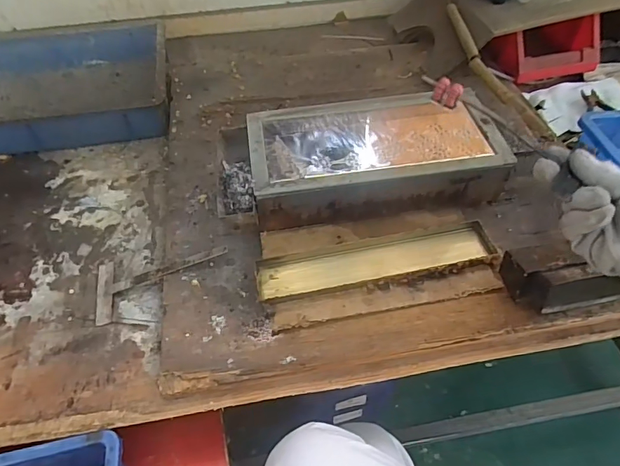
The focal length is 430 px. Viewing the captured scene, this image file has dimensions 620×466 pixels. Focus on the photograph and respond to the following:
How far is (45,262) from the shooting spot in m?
0.60

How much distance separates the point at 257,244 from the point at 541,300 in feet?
1.14

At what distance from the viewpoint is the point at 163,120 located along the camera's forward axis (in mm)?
753

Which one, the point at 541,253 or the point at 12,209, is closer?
the point at 541,253

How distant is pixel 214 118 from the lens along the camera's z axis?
750 millimetres

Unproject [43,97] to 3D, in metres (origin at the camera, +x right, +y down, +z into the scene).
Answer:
(-0.514, -0.262, 0.837)

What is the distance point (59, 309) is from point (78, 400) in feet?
0.43

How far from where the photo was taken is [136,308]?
0.55 m

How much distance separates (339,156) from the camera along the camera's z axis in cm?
56.5

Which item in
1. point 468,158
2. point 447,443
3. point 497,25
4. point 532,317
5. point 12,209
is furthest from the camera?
point 447,443

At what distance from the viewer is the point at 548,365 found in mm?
1266

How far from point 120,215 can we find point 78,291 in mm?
133

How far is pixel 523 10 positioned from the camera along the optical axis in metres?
0.76

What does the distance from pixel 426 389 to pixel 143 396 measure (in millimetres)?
955

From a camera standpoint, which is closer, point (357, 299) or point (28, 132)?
point (357, 299)

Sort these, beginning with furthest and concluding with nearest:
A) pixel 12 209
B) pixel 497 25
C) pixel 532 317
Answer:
pixel 497 25 > pixel 12 209 > pixel 532 317

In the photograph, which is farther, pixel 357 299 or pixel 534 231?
pixel 534 231

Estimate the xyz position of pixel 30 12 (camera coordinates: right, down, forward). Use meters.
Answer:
(-0.576, -0.453, 0.896)

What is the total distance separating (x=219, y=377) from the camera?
0.47 m

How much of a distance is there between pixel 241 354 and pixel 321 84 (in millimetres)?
529

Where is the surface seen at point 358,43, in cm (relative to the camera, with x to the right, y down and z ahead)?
(10.4, -40.4, 92.4)

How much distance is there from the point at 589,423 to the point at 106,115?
1.28m

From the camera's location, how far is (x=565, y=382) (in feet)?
4.13
